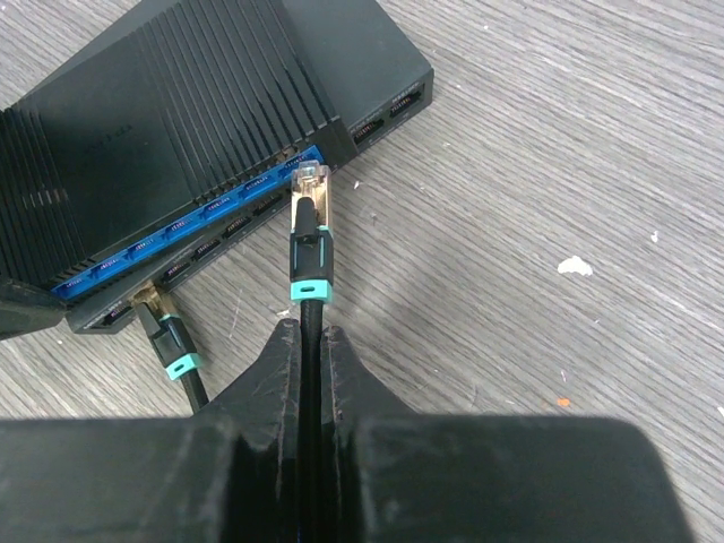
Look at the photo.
Q1. Depth check: which is nearer the camera, pixel (x=130, y=77) or pixel (x=444, y=29)? Format: JSON
A1. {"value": "pixel (x=130, y=77)"}

Q2. Depth check: which is nearer the camera, pixel (x=110, y=236) or pixel (x=58, y=391)? Format: JSON
A2. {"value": "pixel (x=110, y=236)"}

Q3. Depth check: which is nearer the camera, pixel (x=166, y=70) or pixel (x=162, y=371)? Format: JSON
A3. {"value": "pixel (x=166, y=70)"}

Q4. Depth to pixel (x=666, y=82), please. Give it in millimetres. Roughly is fine. Format: JSON
A4. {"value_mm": 179}

Q5. In the actual world, pixel (x=162, y=371) is how far from pixel (x=444, y=29)? Give it in millimetres. Roughly is fine. Format: JSON
A5. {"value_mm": 174}

